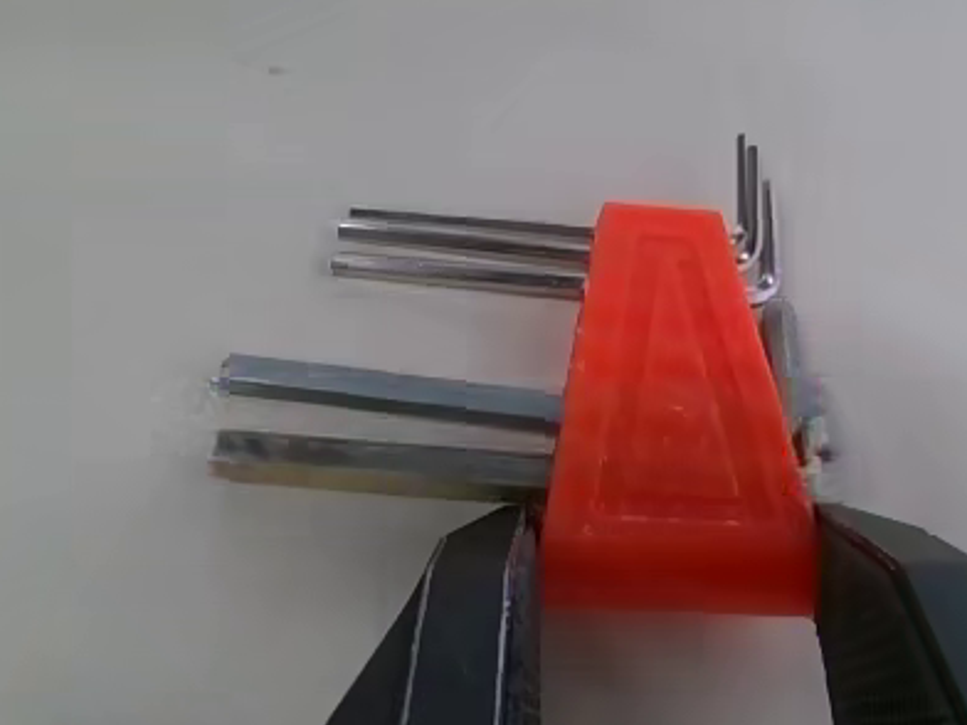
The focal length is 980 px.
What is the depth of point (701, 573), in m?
0.09
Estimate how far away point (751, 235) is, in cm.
13.4
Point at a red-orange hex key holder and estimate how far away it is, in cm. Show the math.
Position in the image: (674, 410)
Endpoints: (563, 409), (783, 409)
Apparent size = 783 - 563 = 220 px
Actual size ~ 2.2 cm
Depth = focal length * actual size / apparent size = 980 * 2.2 / 220 = 9.8 cm
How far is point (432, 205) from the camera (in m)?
0.13
